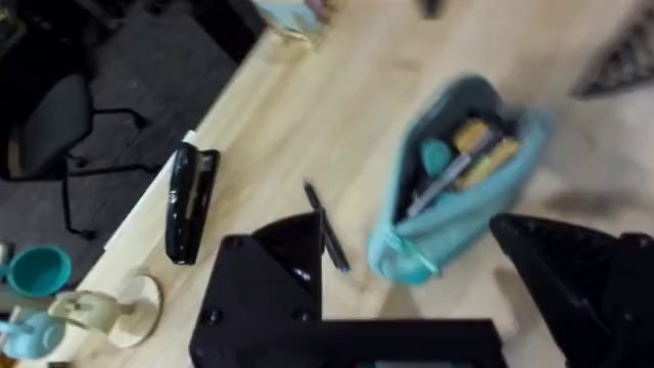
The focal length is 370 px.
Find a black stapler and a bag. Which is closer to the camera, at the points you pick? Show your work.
Black stapler: pixel (196, 163), depth ≈ 57.4 cm
Bag: pixel (414, 244), depth ≈ 38.2 cm
Depths: 38.2 < 57.4
Answer: bag
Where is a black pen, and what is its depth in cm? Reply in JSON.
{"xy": [334, 249], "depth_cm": 45.2}
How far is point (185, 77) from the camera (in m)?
2.05
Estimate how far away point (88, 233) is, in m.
1.98
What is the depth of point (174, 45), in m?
2.21
